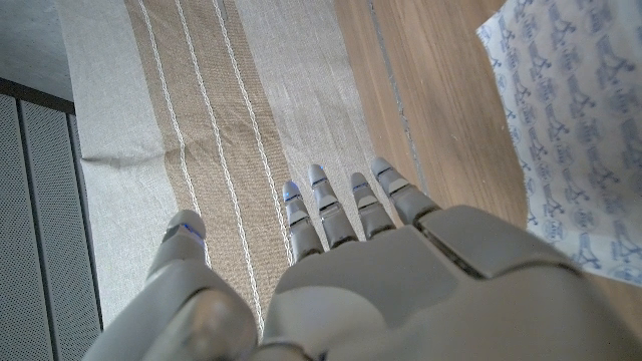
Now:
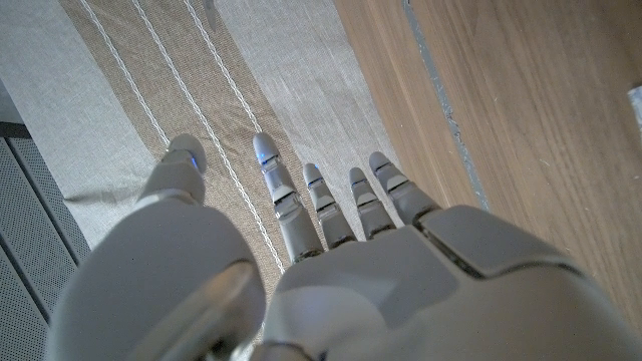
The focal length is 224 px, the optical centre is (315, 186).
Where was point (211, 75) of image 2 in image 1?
[225, 74]
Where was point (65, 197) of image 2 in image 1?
[83, 156]
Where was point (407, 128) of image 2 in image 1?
[384, 138]
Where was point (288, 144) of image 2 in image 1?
[278, 144]
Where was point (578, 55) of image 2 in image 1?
[455, 10]
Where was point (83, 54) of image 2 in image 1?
[131, 45]
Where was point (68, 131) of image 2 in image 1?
[102, 103]
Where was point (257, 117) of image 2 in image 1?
[256, 116]
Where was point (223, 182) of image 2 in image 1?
[213, 167]
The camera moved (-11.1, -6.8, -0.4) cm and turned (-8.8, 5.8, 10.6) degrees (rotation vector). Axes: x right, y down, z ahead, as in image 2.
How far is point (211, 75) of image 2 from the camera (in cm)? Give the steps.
Same point in image 1: (225, 74)
Lens distortion: small, but non-square pixels can throw off triangulation
Depth by eye ≈ 55.0 cm
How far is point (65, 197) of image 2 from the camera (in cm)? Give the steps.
Same point in image 1: (83, 156)
Lens distortion: small
With the camera's turn undone = (83, 156) rotated by (8.8, -5.8, -10.6) degrees = (20, 167)
Shift in x = 20 - 65 = -45 px
Pixels from centre = 20 - 315 = -295 px
Depth = (focal length * move right - pixels from centre * move ahead) / shift = (224 * (-11.1) - (-295) * (-0.4)) / (-45) = (-2486.4 - 118) / (-45) = -2604.4 / (-45) = 57.9 cm
